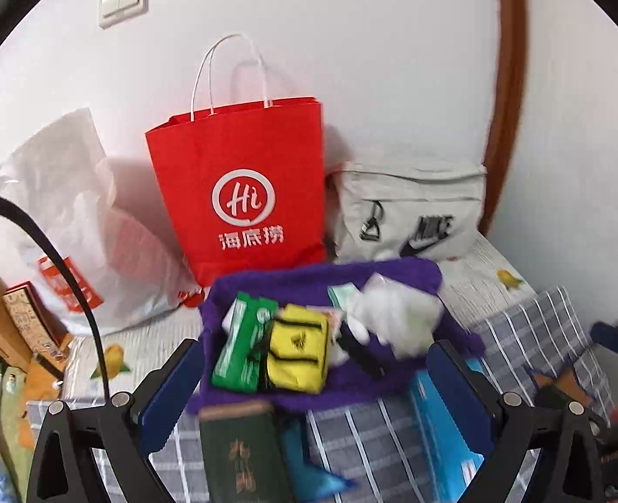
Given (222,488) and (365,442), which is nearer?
(222,488)

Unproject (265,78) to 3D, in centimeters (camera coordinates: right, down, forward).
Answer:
(-7.3, -29.0, 37.8)

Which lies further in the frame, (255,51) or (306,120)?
(255,51)

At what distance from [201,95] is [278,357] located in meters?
0.413

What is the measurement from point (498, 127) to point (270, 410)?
752 mm

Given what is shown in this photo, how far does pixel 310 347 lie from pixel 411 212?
269 millimetres

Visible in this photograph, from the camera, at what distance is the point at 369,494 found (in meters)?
0.193

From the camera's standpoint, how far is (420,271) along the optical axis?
412mm

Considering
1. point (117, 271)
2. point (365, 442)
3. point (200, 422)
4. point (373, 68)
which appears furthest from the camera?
point (373, 68)

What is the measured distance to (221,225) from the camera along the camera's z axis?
0.369 meters

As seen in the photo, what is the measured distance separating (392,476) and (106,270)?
0.417 metres

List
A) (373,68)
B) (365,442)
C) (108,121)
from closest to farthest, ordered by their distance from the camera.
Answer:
(365,442)
(108,121)
(373,68)

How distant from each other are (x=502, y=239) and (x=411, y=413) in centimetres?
60.5

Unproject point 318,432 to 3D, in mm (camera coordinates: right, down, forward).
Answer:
(9, 204, 255)

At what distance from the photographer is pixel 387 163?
1.332ft

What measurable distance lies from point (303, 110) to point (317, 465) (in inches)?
16.23

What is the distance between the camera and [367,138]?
1.617 ft

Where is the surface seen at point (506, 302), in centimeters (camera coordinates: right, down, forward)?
(36.1, 8.9, 38.7)

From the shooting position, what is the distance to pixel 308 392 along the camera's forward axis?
10.57 inches

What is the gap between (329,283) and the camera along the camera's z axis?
427 millimetres

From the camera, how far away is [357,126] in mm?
474

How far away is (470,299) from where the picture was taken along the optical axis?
0.406 m

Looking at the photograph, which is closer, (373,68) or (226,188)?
(226,188)
